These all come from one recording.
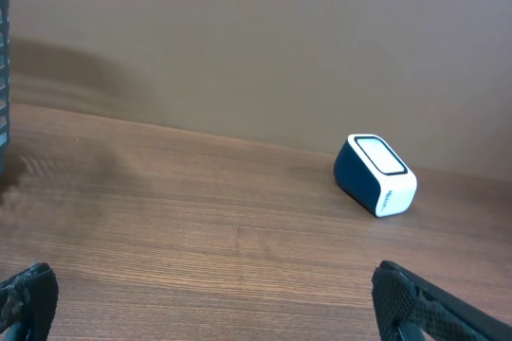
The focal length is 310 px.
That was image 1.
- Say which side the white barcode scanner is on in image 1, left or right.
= right
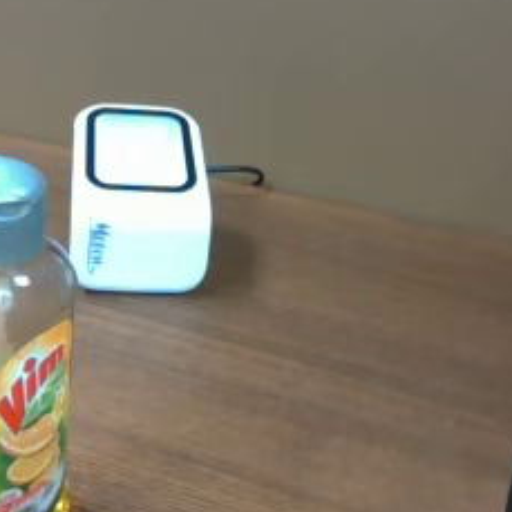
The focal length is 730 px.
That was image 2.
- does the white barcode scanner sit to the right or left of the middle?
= left
